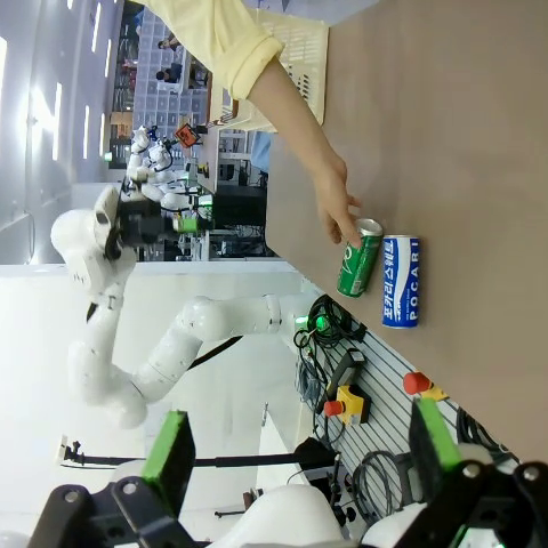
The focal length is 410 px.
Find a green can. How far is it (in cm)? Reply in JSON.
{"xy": [359, 259], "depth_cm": 68.3}
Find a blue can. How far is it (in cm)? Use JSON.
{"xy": [402, 250], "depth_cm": 56.2}
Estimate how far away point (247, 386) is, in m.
2.138
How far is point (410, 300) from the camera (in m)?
0.563
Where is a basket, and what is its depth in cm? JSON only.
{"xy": [304, 57], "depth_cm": 80.9}
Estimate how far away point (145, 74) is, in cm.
553.2
